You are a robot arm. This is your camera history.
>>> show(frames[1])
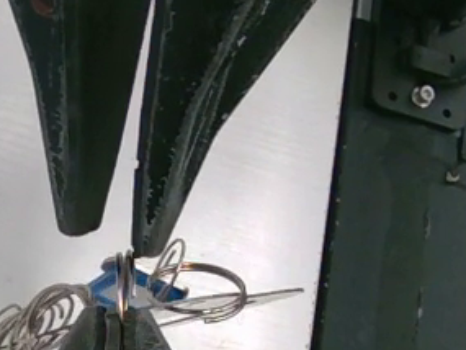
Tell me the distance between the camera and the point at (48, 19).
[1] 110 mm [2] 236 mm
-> 1
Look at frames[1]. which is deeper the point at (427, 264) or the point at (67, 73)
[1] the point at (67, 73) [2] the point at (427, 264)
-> 2
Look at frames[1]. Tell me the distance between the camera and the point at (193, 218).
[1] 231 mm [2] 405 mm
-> 2
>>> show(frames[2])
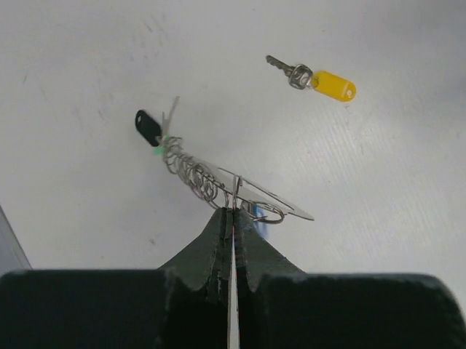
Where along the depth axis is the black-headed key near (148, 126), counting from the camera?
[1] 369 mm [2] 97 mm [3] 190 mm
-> 1
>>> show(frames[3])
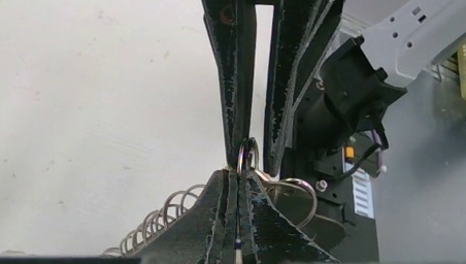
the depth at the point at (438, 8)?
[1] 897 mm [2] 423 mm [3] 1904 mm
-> 2
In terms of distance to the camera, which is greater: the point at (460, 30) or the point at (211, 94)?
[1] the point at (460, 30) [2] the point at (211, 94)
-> 2
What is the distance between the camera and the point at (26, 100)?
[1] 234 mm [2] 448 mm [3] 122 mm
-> 2
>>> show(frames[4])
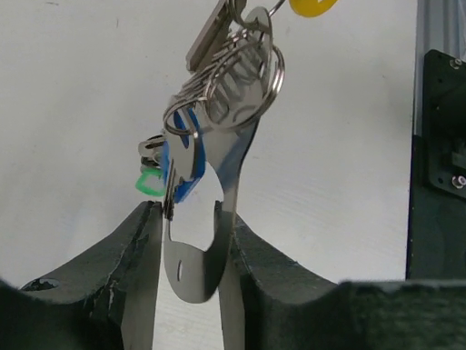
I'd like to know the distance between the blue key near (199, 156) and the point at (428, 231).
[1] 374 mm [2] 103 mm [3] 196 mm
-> 1
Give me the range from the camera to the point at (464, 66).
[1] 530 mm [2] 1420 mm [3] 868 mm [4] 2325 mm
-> 1
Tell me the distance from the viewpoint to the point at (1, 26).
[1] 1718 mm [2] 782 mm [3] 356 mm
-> 3
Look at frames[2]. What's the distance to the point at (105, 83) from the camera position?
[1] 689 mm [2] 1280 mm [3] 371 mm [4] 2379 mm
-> 3
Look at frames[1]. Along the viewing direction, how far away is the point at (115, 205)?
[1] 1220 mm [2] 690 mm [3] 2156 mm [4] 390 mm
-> 4
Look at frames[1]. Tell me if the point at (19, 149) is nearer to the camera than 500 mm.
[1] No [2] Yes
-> 2
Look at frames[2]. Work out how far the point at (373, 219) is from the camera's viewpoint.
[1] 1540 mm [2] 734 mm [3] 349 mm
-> 3
